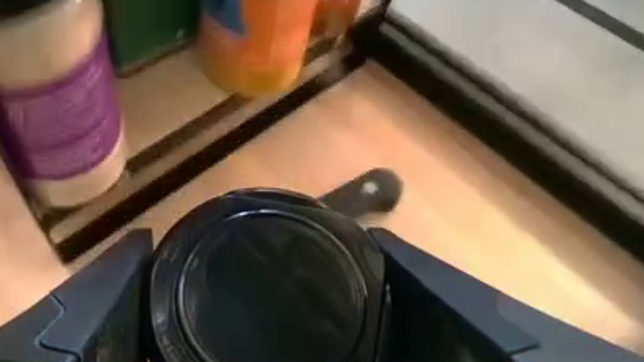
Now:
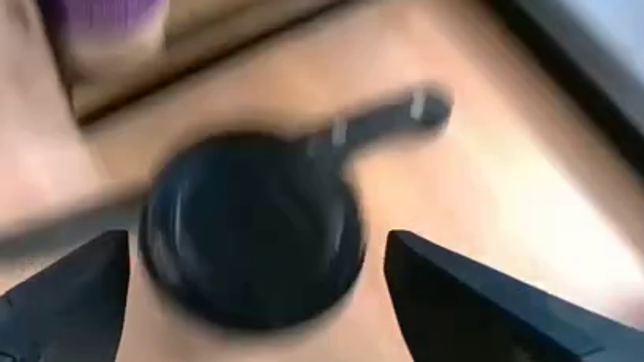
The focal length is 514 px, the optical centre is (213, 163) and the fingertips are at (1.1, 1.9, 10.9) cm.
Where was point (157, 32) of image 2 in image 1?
[117, 163]
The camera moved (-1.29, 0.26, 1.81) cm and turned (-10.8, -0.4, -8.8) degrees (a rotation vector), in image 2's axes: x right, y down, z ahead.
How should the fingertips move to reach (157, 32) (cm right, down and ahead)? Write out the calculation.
Match in image 1: (117, 163)
Lens distortion: small
Corrected for the turn = (117, 163) rotated by (10.8, 0.4, 8.8) degrees = (127, 51)
Parallax in x = 127 − 157 = -30 px
Pixels from centre = 127 − 213 = -86 px
Depth = (focal length × move right − pixels from centre × move ahead) / parallax = (514 × (-1.29) − (-86) × 1.81) / (-30) = (-663.06 − (-155.66)) / (-30) = -507.4 / (-30) = 16.9 cm
Right of the camera = (x − centre x) × depth / focal length = (157 − 213) × 16.9 / 514 = -1.8 cm
Down from the camera = (y − centre y) × depth / focal length = (32 − 163) × 16.9 / 514 = -4.3 cm
From the fingertips = (right, down, depth) − fingertips = (-1.8, -4.3, 16.9) − (1.1, 1.9, 10.9) = (-2.9, -6.2, 6.0) cm
Between the fingers? no
